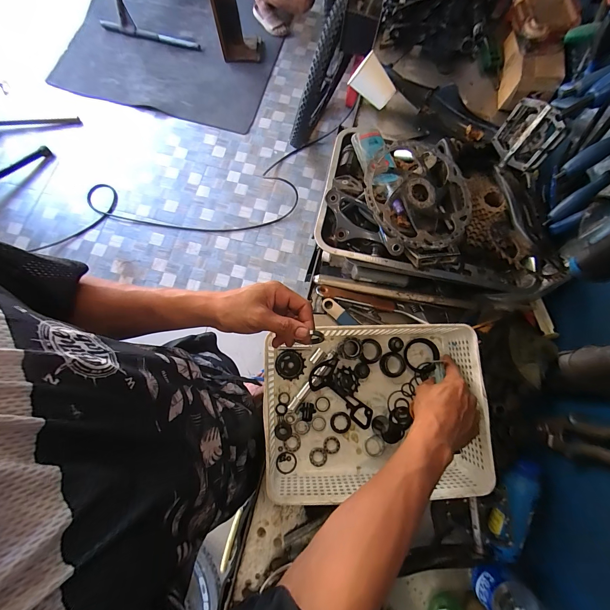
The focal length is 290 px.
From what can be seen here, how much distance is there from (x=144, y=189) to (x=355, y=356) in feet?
5.291

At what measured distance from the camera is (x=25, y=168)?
5.167ft

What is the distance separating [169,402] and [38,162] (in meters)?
2.007

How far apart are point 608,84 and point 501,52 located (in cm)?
58.1

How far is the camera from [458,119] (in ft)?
2.250

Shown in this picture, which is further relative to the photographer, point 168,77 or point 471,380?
point 168,77

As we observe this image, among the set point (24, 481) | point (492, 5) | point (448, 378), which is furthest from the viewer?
point (492, 5)

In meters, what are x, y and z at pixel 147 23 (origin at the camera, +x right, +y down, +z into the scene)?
(-0.993, -1.779, 1.846)

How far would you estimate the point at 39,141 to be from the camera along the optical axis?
1624 millimetres

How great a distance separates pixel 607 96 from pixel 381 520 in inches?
20.46

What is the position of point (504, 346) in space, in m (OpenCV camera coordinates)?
(0.349, 0.073, 0.511)

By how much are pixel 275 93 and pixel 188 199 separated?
2.810 ft

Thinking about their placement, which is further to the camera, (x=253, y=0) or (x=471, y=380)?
(x=253, y=0)

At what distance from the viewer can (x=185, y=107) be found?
5.572 ft

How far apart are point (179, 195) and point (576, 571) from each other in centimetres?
183.1

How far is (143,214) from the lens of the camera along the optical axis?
5.087 ft

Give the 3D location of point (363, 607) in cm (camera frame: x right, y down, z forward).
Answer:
(5.1, 26.4, 25.4)

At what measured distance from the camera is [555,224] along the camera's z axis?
0.465 m

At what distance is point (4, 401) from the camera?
17.1cm

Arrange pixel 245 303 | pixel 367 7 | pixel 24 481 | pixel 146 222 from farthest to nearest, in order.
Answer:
pixel 146 222 > pixel 367 7 > pixel 245 303 > pixel 24 481

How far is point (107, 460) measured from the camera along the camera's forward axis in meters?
0.212

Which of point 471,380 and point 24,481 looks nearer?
point 24,481

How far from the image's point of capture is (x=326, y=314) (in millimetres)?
553
